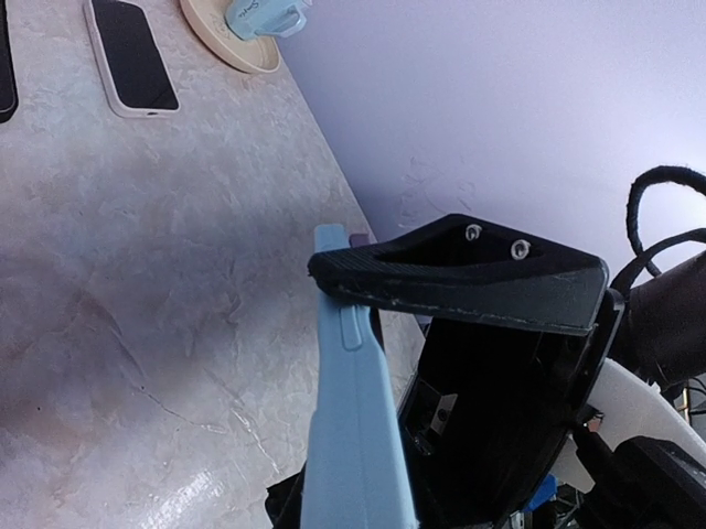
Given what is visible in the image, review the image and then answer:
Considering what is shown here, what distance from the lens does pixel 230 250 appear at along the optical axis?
32.9cm

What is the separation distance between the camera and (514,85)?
577mm

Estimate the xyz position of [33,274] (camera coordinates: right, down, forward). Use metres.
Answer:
(-0.180, 0.005, 0.167)

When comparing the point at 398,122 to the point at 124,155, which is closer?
the point at 124,155

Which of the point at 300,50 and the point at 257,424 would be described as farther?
the point at 300,50

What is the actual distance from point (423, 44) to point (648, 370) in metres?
0.640

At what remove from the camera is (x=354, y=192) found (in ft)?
2.385

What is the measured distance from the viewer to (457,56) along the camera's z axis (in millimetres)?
596

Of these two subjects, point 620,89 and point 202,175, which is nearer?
point 202,175

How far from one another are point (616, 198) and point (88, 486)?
764 mm

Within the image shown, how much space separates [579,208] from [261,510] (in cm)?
64.4

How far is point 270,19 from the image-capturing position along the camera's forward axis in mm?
459

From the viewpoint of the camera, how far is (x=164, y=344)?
234mm

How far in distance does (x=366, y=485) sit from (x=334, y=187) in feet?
1.852

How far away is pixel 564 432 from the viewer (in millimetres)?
114

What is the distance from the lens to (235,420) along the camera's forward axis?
258 millimetres

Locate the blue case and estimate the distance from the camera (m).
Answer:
(351, 441), 0.049 m

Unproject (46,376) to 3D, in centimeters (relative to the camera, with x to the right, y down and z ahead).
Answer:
(-16.2, 5.9, 15.5)
